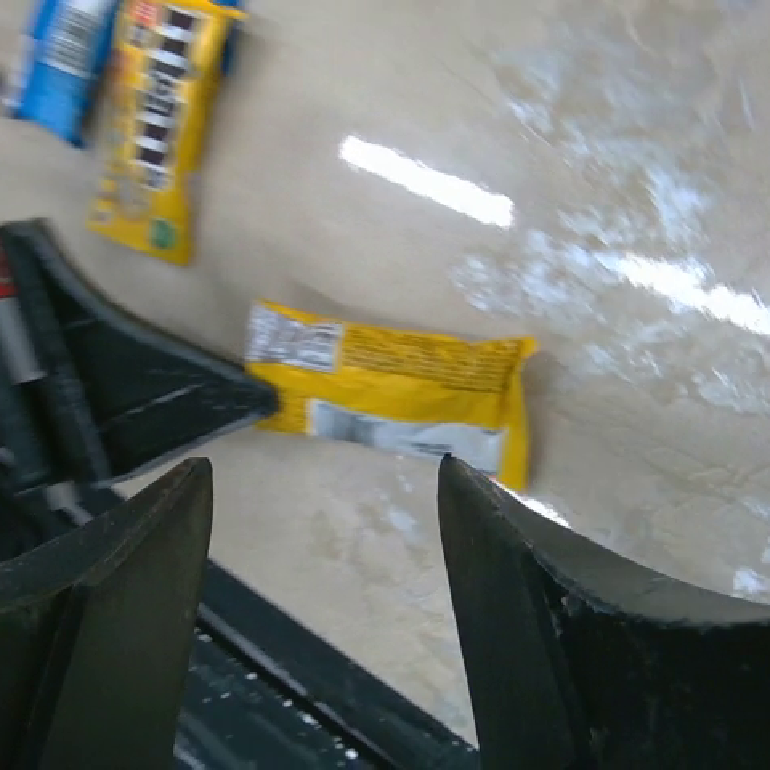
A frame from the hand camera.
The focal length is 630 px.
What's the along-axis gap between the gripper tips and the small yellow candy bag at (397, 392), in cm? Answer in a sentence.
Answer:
The approach depth from the fingertips to the small yellow candy bag at (397, 392) is about 8.1 centimeters.
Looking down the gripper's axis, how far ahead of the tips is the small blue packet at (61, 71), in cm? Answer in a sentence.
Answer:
The fingertips would come level with the small blue packet at (61, 71) after a forward move of 25.4 centimeters.
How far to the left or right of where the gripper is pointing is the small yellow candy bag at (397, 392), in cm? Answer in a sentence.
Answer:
Taken left-right from the claw, the small yellow candy bag at (397, 392) is located 2.9 centimeters to the right.
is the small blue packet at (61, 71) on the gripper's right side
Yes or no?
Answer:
No
